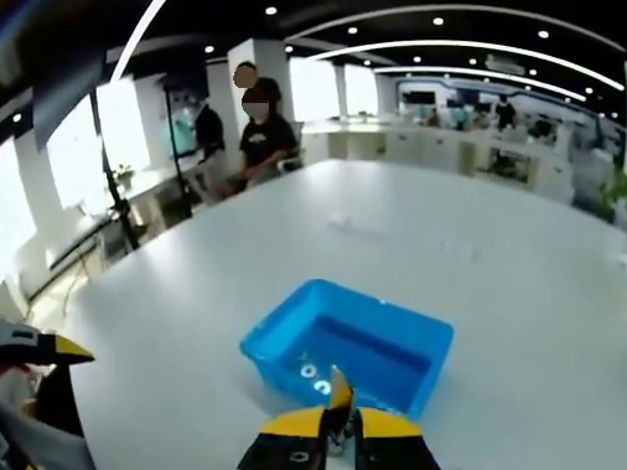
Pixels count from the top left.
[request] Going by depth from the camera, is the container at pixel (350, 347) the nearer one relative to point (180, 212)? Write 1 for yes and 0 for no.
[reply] 1
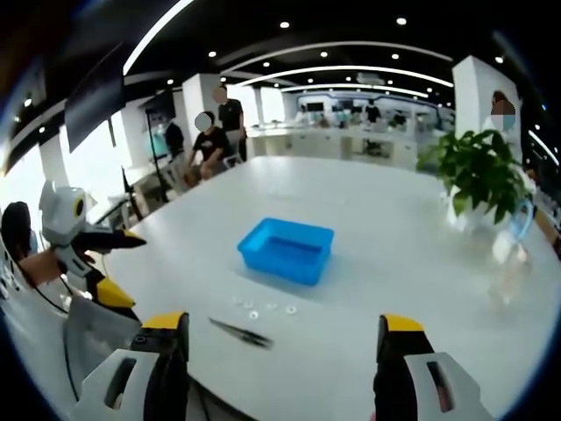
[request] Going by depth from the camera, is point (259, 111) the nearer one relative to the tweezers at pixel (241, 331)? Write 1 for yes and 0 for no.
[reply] 0
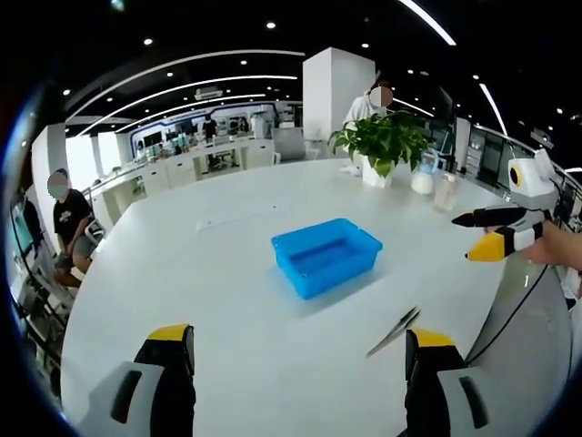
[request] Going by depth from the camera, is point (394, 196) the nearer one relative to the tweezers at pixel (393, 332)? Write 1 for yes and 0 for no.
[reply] 0
